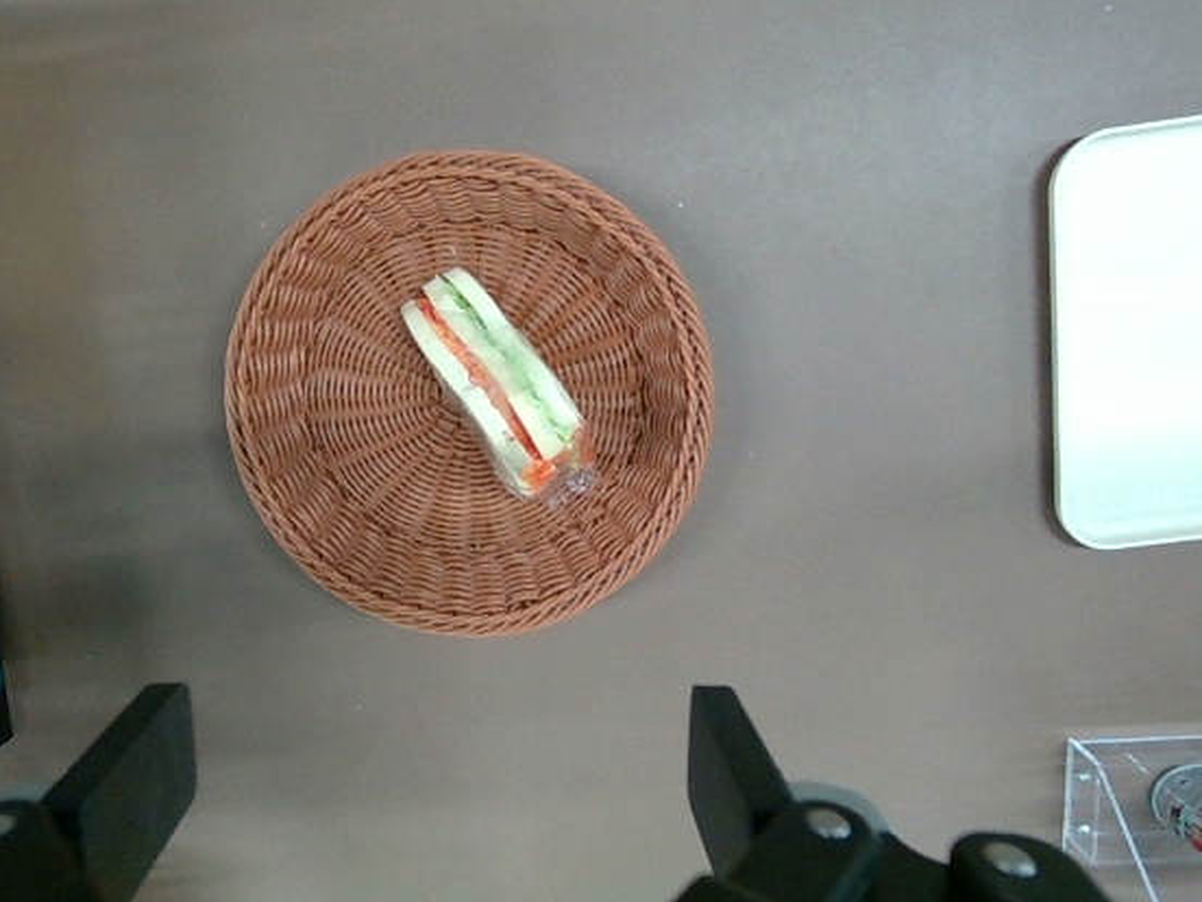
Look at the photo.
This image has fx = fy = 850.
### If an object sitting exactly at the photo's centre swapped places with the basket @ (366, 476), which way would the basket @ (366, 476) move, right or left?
Right.

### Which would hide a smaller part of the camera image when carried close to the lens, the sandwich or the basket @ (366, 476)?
The sandwich.

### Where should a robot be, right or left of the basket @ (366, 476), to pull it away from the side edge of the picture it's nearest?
Right.

